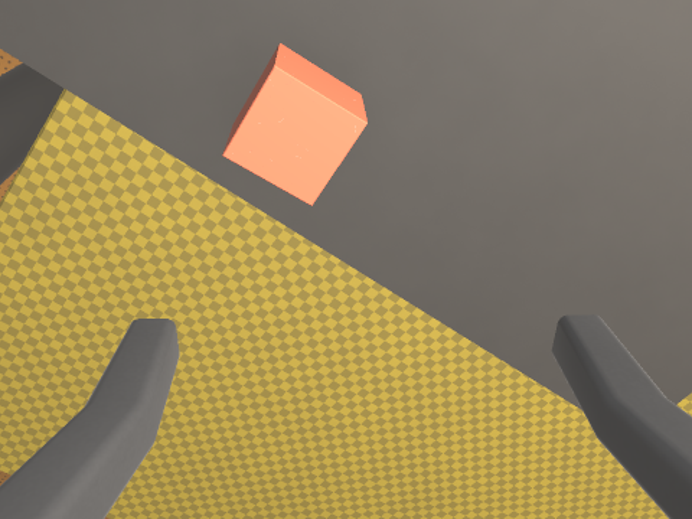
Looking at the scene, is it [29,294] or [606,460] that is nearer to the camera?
[29,294]

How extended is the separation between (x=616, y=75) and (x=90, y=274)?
1.280 feet

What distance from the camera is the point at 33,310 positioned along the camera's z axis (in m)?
0.493

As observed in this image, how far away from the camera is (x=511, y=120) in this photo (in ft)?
1.425

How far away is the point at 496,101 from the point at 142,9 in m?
0.230

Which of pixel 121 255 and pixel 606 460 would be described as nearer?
pixel 121 255

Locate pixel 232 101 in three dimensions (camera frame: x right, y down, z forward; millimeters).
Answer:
(-73, -102, 420)

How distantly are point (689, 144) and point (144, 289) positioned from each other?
1.311ft

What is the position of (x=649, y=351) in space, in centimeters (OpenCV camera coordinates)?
(24.6, 7.4, 53.5)

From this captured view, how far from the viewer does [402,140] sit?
0.438 m

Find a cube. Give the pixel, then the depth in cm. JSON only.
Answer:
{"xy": [296, 126], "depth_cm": 36.8}

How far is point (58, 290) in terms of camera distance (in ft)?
1.591

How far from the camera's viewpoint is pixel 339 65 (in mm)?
412

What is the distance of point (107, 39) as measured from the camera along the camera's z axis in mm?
398

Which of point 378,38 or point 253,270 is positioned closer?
point 378,38

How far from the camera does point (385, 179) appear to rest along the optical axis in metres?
0.451

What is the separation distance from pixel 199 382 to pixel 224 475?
4.27 inches

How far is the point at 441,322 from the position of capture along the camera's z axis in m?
0.513
